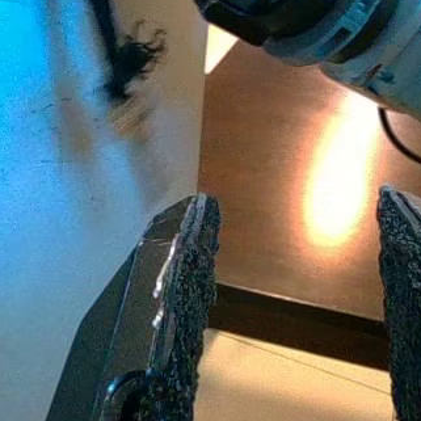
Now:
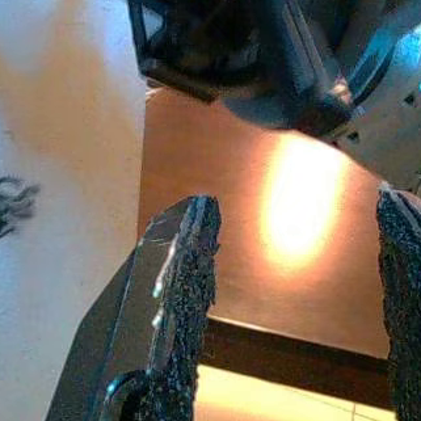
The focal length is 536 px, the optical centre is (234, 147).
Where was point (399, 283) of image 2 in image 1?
on the gripper
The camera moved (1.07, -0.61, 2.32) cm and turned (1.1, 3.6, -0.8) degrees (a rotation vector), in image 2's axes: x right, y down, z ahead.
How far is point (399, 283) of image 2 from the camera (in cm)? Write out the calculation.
Same point in image 1: it moves with the camera, so can't triangulate
Depth by eye: about 9.4 cm
